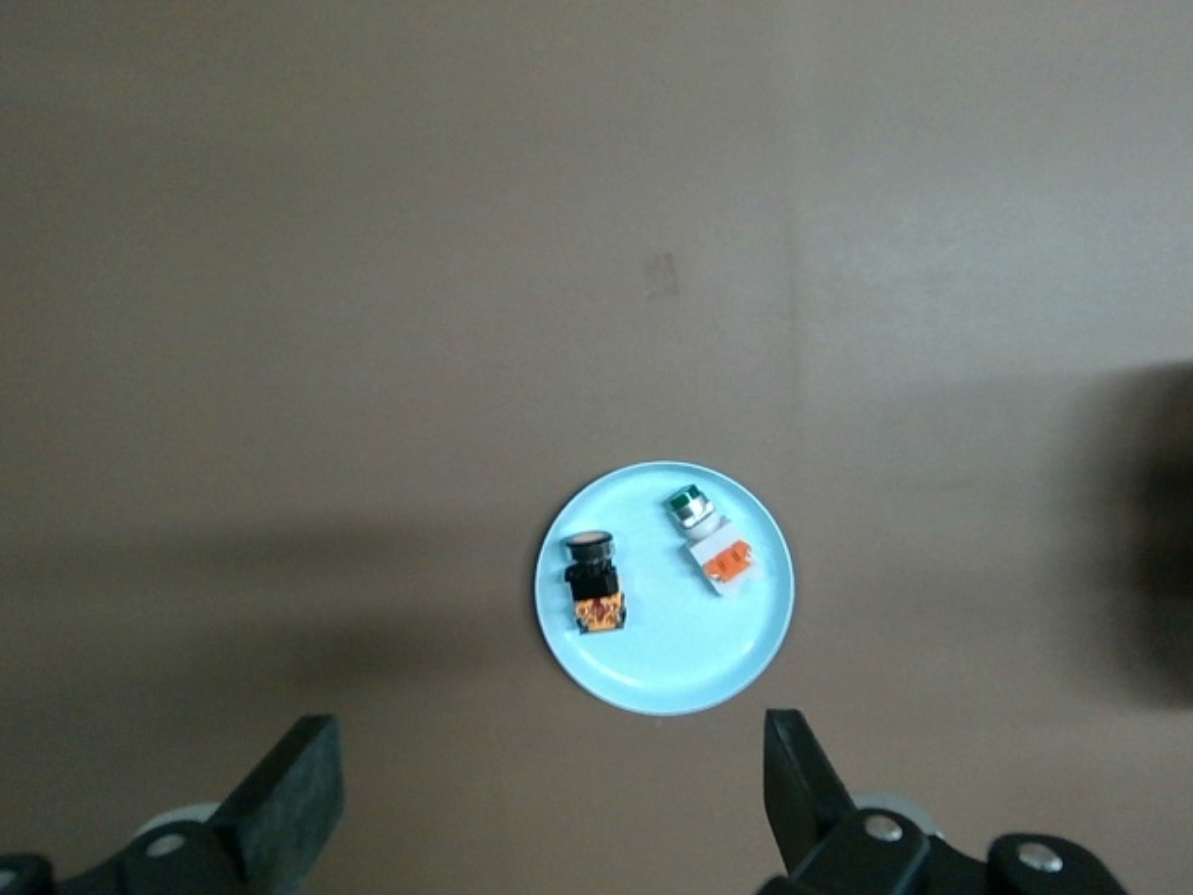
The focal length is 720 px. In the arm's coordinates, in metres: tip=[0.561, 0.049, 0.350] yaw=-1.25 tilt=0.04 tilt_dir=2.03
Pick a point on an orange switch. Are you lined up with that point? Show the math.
Orange switch: at (595, 584)
Where the gripper would land: (608, 495)
Offset right in the picture ≈ -0.010 m
Offset up in the picture ≈ -0.058 m
Picture right, in the arm's axes = (cos(yaw), sin(yaw)) = (cos(-1.25), sin(-1.25)) = (0.315, -0.949)
Picture up, in the arm's axes = (-sin(yaw), cos(yaw)) = (0.949, 0.315)
Move = offset right · picture right + offset up · picture up = -0.010 · (0.315, -0.949) + (-0.058) · (0.949, 0.315) = (-0.058, -0.009) m
Target = tip + move = (0.561, 0.049) + (-0.058, -0.009) = (0.503, 0.040) m
Distance to move = √((-0.058)² + (-0.009)²) = 0.059 m
Lined up (within 0.02 m)? 0.059 ≥ 0.02, so no
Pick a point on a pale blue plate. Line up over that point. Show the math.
Pale blue plate: at (679, 655)
Where the gripper would land: (608, 495)
Offset right in the picture ≈ 0.050 m
Offset up in the picture ≈ -0.120 m
Picture right, in the arm's axes = (cos(yaw), sin(yaw)) = (cos(-1.25), sin(-1.25)) = (0.315, -0.949)
Picture up, in the arm's axes = (-sin(yaw), cos(yaw)) = (0.949, 0.315)
Move = offset right · picture right + offset up · picture up = 0.050 · (0.315, -0.949) + (-0.120) · (0.949, 0.315) = (-0.098, -0.085) m
Target = tip + move = (0.561, 0.049) + (-0.098, -0.085) = (0.463, -0.036) m
Distance to move = √((-0.098)² + (-0.085)²) = 0.130 m
Lined up before the move (within 0.02 m)? 0.130 ≥ 0.02, so no
